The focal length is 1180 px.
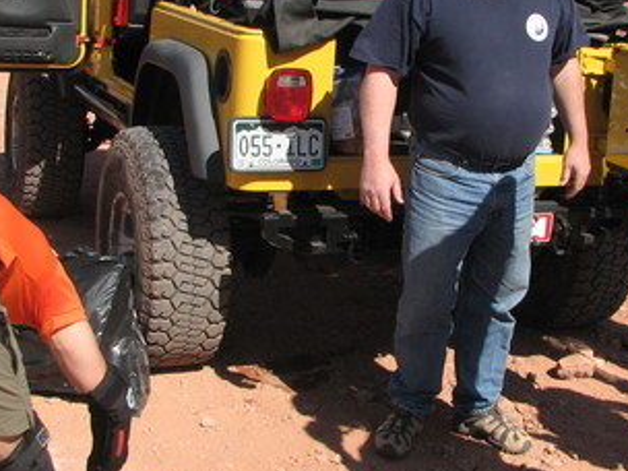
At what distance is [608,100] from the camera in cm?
430

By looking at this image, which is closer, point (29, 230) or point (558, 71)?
point (29, 230)

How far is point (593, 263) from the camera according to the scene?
16.2ft

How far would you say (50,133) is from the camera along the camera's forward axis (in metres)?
6.44

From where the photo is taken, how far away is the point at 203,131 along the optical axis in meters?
4.08

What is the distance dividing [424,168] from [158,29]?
66.9 inches

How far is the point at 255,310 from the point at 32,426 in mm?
2677

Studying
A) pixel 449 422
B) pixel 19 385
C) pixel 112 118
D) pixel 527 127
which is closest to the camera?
pixel 19 385

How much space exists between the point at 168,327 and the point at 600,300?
191 cm

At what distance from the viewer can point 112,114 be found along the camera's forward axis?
5585mm

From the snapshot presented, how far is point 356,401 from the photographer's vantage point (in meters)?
4.50

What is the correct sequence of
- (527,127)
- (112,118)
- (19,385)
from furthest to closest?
(112,118) → (527,127) → (19,385)

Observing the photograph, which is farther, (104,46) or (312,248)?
(104,46)

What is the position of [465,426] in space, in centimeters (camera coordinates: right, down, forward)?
(53, 67, 414)

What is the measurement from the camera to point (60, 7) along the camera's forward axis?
5313 mm

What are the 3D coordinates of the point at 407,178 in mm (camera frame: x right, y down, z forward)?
(316, -191, 3952)

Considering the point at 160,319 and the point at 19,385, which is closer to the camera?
the point at 19,385

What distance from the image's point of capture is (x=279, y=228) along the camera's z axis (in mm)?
4097

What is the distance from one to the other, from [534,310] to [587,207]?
909 mm

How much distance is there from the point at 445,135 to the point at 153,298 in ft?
4.15

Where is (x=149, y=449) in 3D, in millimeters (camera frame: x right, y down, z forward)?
(-544, 711, 4017)

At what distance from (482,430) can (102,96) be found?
2.83m

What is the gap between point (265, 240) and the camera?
430 centimetres
